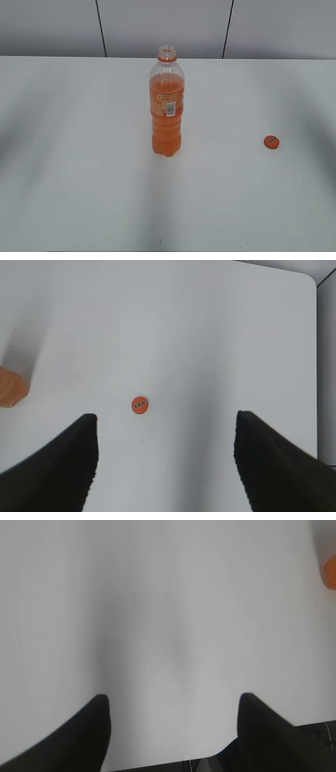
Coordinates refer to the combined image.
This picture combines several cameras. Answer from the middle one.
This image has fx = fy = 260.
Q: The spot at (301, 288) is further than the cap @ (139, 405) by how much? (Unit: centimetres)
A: around 7.3 cm
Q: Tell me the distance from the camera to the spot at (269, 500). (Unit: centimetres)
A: around 9.0 cm
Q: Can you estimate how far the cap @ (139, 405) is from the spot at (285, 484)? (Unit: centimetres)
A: around 39.6 cm
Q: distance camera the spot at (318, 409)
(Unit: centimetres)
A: around 52.7 cm
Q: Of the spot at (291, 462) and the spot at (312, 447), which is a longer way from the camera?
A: the spot at (312, 447)
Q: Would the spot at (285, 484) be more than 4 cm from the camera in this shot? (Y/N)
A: Y
